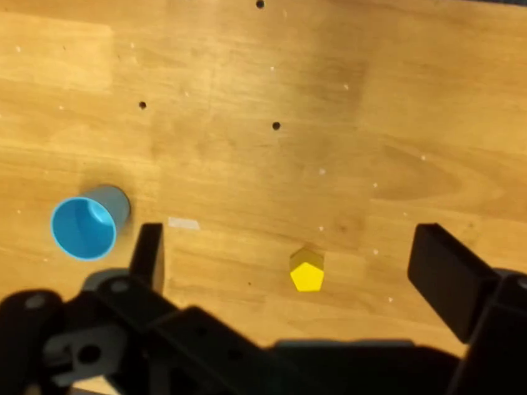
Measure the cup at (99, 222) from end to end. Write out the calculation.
Real size ≈ 9.4 cm
Edge pixels: (55, 240), (129, 210)
Size in the image = √((129 − 55)² + (240 − 210)²) = 80 px
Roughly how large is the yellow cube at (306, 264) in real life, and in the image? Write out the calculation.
Real size ≈ 5.2 cm
Edge pixels: (306, 248), (306, 291)
Size in the image = 291 − 248 = 43 px
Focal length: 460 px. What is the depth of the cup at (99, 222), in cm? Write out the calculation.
Distance from the camera = focal length × real size / size in the image = 460 × 9.4 / 80 = 54.0 cm
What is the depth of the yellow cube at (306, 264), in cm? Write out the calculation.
Distance from the camera = focal length × real size / size in the image = 460 × 5.2 / 43 = 55.6 cm
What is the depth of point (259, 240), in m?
0.575
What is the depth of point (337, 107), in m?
0.497
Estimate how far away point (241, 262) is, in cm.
59.0
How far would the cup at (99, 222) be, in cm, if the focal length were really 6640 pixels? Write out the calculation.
Distance from the camera = focal length × real size / size in the image = 6640 × 9.4 / 80 = 780.2 cm
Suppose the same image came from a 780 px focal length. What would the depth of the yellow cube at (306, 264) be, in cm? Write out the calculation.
Distance from the camera = focal length × real size / size in the image = 780 × 5.2 / 43 = 94.3 cm
